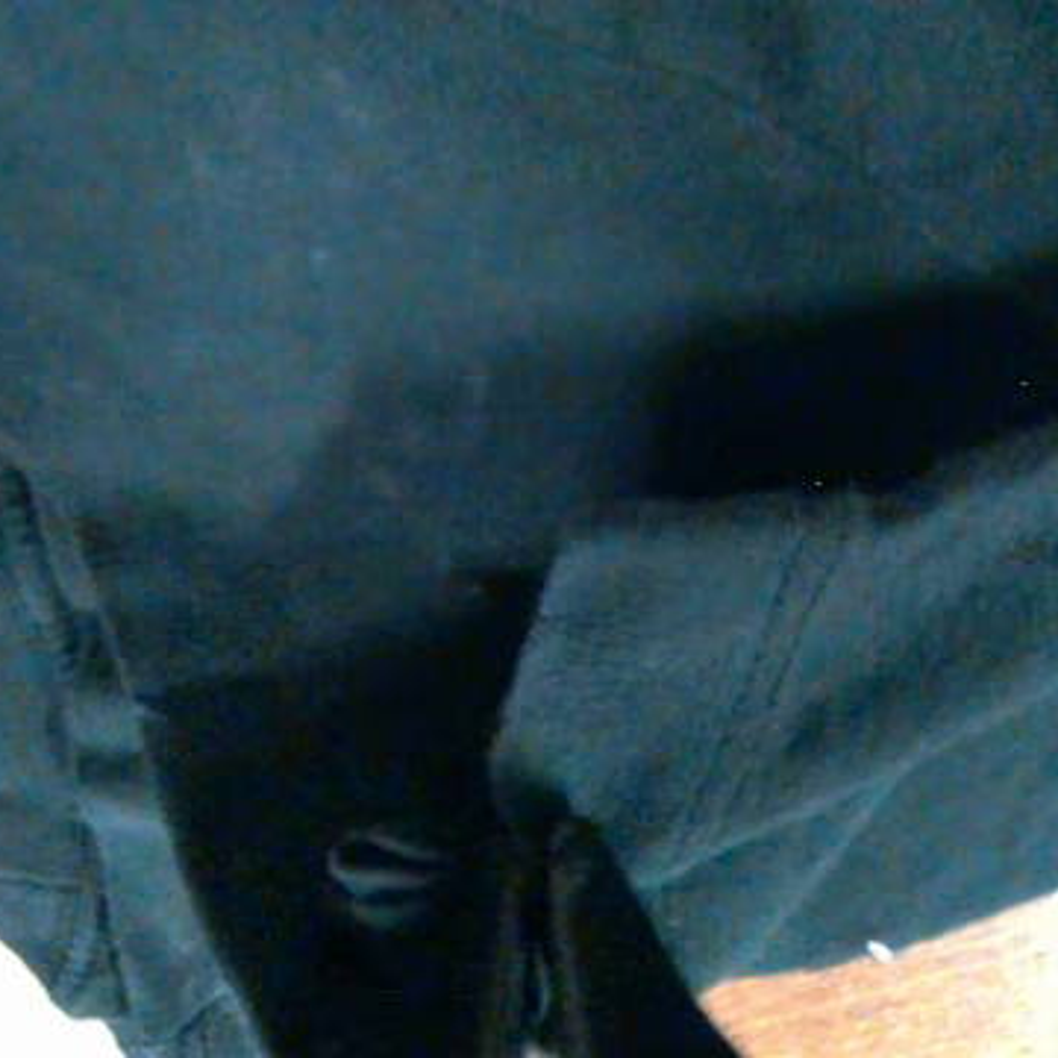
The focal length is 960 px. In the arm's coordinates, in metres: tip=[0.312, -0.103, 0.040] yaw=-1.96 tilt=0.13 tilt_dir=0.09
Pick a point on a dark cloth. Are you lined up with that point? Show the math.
Dark cloth: at (736, 424)
Spot straight below the gripper: (554, 718)
Gap right in the image ≈ 0.023 m
Gap up in the image ≈ 0.035 m
Image right, in the arm's axes = (cos(yaw), sin(yaw)) = (cos(-1.96), sin(-1.96)) = (-0.379, -0.925)
Image up, in the arm's axes = (-sin(yaw), cos(yaw)) = (0.925, -0.379)
Move = gap right × image right + gap up × image up = 0.023 × (-0.379, -0.925) + 0.035 × (0.925, -0.379) = (0.024, -0.035) m
Target = tip + move = (0.312, -0.103) + (0.024, -0.035) = (0.336, -0.138) m
Length of the move = √(0.024² + (-0.035)²) = 0.042 m
Lined up (within 0.02 m)? 0.042 ≥ 0.02, so no
